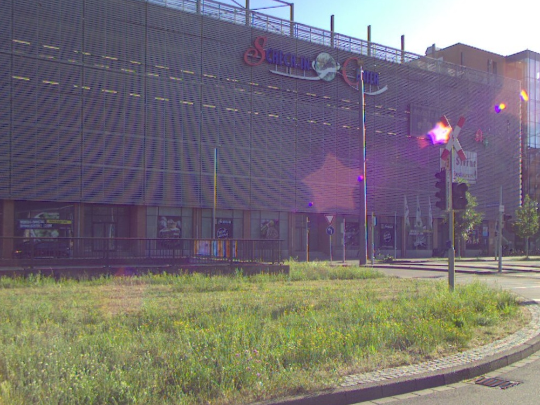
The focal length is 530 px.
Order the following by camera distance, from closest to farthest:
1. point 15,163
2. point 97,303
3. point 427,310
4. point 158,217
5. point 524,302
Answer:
1. point 427,310
2. point 97,303
3. point 524,302
4. point 15,163
5. point 158,217

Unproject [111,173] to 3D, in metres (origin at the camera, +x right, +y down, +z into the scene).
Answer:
(-13.43, -2.32, 44.80)

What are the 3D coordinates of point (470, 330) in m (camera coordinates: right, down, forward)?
(3.10, 1.91, 8.26)

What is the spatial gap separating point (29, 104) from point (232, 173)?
18.9 meters

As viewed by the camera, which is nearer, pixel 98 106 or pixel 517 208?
pixel 98 106

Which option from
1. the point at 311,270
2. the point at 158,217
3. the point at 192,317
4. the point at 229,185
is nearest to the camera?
the point at 192,317

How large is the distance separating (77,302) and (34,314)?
2.47 meters

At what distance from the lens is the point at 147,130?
1856 inches

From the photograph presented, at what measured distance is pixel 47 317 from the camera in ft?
27.3

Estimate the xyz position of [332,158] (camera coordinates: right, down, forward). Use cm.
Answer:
(665, -459, 5803)

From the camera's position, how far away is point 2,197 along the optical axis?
40.7 meters

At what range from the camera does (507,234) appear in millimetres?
75090

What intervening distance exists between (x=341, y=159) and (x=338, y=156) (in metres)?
0.65

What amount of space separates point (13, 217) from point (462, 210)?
41.6 meters

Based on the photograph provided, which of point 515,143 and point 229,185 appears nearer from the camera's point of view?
point 229,185

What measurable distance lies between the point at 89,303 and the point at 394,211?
54436 millimetres

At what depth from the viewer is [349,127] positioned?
5902cm

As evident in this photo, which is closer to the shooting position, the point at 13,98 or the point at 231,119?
the point at 13,98

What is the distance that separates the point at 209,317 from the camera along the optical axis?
8.86 meters

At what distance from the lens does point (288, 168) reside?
54.9m

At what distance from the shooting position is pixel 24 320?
821 centimetres

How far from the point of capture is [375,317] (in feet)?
31.3

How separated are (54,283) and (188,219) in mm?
34077
